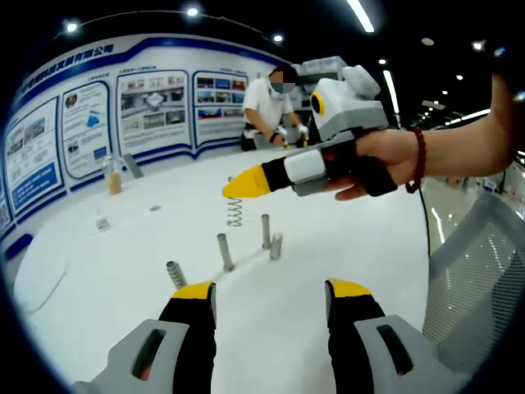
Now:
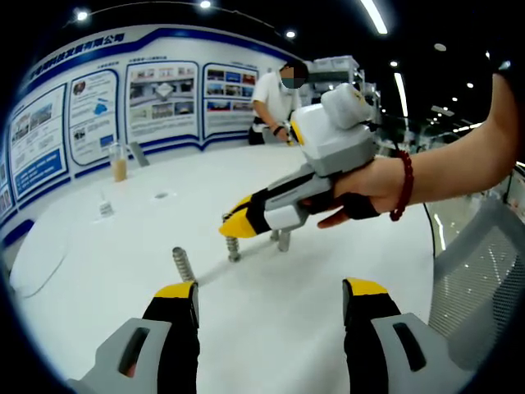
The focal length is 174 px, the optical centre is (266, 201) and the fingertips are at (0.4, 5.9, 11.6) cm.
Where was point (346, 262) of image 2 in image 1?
[340, 265]
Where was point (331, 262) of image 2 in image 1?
[324, 266]
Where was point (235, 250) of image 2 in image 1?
[229, 261]
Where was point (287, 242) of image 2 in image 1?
[278, 250]
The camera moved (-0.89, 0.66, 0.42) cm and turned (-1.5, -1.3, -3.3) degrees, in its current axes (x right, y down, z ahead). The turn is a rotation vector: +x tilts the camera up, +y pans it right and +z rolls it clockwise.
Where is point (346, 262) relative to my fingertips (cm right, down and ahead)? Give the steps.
Match in image 1: (340, 265)
Lens distortion: too large to triangulate
Estimated depth ≈ 21.7 cm
Right of the camera ≈ 11.3 cm
Down from the camera ≈ 8.6 cm
Offset = (right, down, depth) − fingertips = (11.3, 8.6, 21.7) − (0.4, 5.9, 11.6) = (10.9, 2.7, 10.1) cm
Between the fingers? no
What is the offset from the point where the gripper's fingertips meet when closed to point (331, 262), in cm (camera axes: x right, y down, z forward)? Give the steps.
Match in image 1: (324, 266)
Lens distortion: small
With the camera's turn undone = (324, 266) rotated by (1.5, 1.3, 3.3) degrees = (324, 265)
Disparity in x = 324 − 331 = -7 px, too small to triangulate
Estimated depth ≈ 22.0 cm
Right of the camera ≈ 9.0 cm
Down from the camera ≈ 8.5 cm
Offset = (right, down, depth) − fingertips = (9.0, 8.5, 22.0) − (0.4, 5.9, 11.6) = (8.6, 2.6, 10.4) cm
Between the fingers? no
